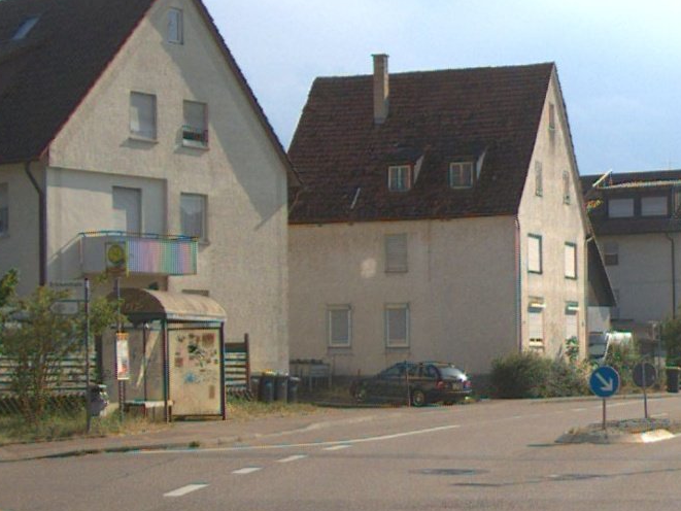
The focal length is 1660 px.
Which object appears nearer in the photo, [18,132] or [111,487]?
[111,487]

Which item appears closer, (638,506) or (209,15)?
(638,506)

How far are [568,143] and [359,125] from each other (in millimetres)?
8868

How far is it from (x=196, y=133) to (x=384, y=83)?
63.2ft

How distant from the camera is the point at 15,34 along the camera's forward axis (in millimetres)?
51742

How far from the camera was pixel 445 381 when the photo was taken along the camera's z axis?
57065 millimetres

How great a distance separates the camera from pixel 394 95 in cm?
6934

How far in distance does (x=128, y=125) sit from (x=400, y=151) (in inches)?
760

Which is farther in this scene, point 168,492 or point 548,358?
point 548,358

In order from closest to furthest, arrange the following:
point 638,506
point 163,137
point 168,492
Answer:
point 638,506
point 168,492
point 163,137

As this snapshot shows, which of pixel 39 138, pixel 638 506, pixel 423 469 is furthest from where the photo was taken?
pixel 39 138

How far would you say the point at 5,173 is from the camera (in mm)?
46939

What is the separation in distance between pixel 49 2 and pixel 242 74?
622 cm

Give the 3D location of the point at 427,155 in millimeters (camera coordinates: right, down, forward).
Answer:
(3404, -3784, 66011)

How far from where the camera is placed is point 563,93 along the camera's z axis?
6879 cm

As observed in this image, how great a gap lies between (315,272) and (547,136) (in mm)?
10653

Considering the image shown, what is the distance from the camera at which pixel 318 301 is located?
65.8m

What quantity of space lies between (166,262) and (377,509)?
102ft

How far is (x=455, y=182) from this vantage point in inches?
2537

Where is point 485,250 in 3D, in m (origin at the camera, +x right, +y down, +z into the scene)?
(5.50, -0.17, 63.21)

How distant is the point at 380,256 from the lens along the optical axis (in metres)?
64.9

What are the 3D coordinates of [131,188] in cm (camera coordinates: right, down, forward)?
(-579, -178, 4813)

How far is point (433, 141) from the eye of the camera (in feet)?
218
